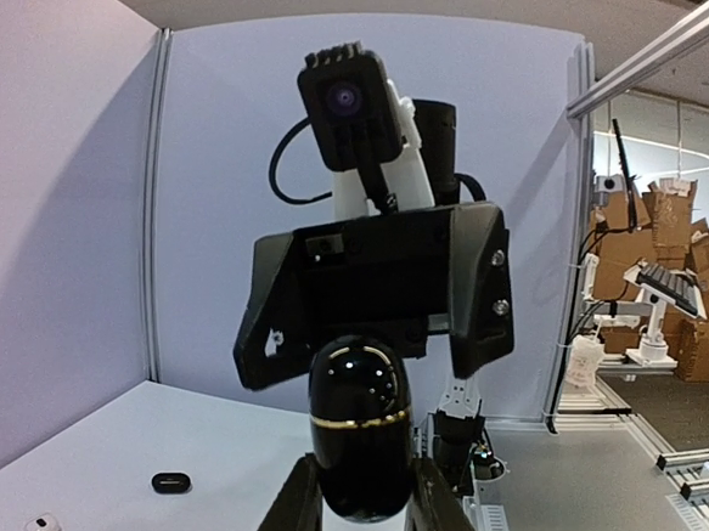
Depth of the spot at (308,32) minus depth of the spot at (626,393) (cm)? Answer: -15.7 centimeters
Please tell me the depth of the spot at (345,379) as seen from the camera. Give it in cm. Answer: 8.0 centimeters
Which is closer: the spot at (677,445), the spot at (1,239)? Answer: the spot at (1,239)
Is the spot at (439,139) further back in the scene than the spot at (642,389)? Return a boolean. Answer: false
